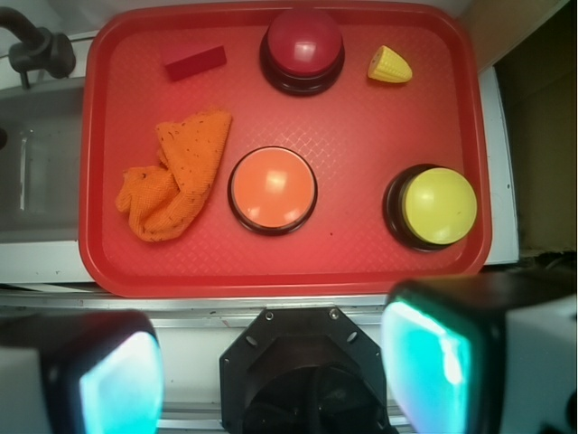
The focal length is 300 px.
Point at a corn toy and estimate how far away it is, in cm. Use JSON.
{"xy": [390, 66], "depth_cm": 28.8}
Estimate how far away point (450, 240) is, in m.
0.262
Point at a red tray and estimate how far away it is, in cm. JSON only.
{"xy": [361, 117], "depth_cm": 30.9}
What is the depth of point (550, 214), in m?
0.276
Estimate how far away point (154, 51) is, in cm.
30.7
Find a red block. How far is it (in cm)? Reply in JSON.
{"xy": [194, 62], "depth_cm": 29.4}
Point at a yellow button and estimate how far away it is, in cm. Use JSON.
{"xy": [440, 206], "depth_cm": 26.2}
